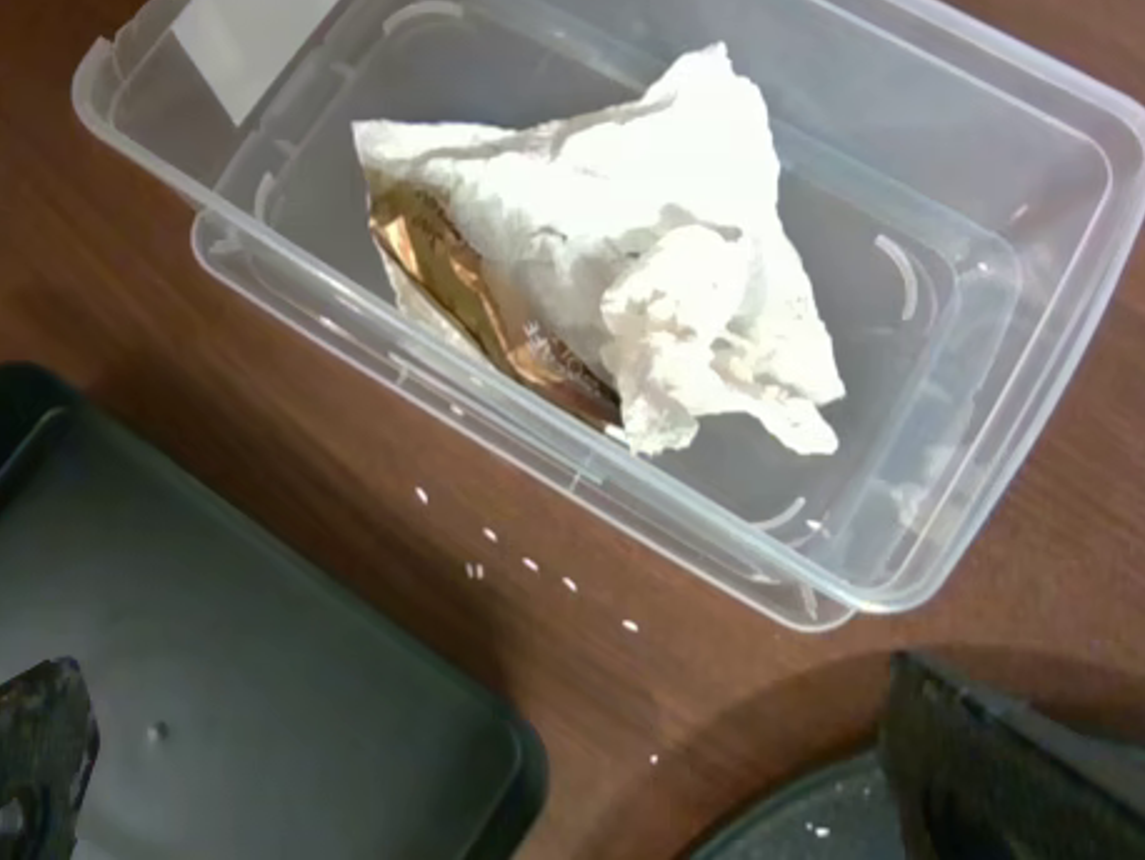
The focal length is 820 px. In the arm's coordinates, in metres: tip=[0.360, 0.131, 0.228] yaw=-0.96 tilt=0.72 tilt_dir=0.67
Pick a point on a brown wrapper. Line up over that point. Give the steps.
Brown wrapper: at (421, 238)
Going straight down, the gripper lands at: (516, 649)
Error right in the picture ≈ -0.040 m
Error up in the picture ≈ 0.164 m
Picture right, in the arm's axes = (cos(yaw), sin(yaw)) = (cos(-0.96), sin(-0.96)) = (0.574, -0.819)
Picture up, in the arm's axes = (-sin(yaw), cos(yaw)) = (0.819, 0.574)
Move = error right * picture right + error up * picture up = -0.040 * (0.574, -0.819) + 0.164 * (0.819, 0.574) = (0.111, 0.127) m
Goal = tip + move = (0.360, 0.131) + (0.111, 0.127) = (0.471, 0.258) m
Length of the move = sqrt(0.111^2 + 0.127^2) = 0.169 m
Already lined up (within 0.02 m)? 0.169 >= 0.02, so no
